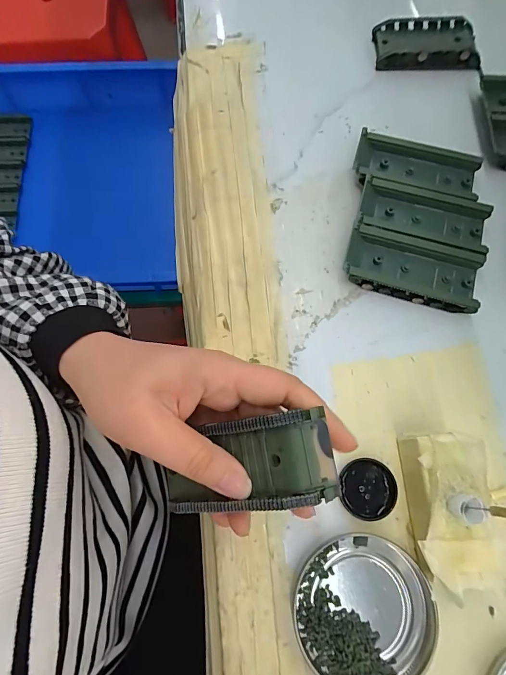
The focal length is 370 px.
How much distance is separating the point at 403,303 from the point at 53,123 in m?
0.672

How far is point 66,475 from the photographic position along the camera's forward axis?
18.8 centimetres

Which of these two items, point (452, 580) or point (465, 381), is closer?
point (452, 580)

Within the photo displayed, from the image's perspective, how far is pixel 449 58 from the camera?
0.329m

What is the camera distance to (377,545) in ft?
0.737

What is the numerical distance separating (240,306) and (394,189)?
152 millimetres

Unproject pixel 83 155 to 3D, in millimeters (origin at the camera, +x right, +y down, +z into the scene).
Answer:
(-319, -342, 695)

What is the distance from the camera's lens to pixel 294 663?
209 millimetres

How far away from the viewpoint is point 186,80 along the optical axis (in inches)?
13.46

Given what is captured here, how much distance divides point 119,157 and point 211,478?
27.94 inches

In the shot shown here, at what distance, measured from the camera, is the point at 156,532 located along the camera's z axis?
1.167 ft

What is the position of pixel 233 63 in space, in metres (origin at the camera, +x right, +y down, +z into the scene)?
(-0.018, -0.250, 0.336)

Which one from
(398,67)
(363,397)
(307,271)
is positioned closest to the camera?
(363,397)

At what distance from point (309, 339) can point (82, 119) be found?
2.040 feet

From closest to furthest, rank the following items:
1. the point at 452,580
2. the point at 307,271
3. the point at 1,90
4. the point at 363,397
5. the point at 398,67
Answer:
the point at 452,580 → the point at 363,397 → the point at 307,271 → the point at 398,67 → the point at 1,90

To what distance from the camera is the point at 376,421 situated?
9.79 inches

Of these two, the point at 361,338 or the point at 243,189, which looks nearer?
the point at 361,338

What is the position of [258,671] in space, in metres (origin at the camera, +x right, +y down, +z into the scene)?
(0.003, 0.188, 0.208)

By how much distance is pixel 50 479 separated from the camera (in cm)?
17.6

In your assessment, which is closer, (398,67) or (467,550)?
(467,550)

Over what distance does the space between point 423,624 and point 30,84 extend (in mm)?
798

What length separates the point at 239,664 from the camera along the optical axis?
20.9 centimetres

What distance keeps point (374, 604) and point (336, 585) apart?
24 millimetres
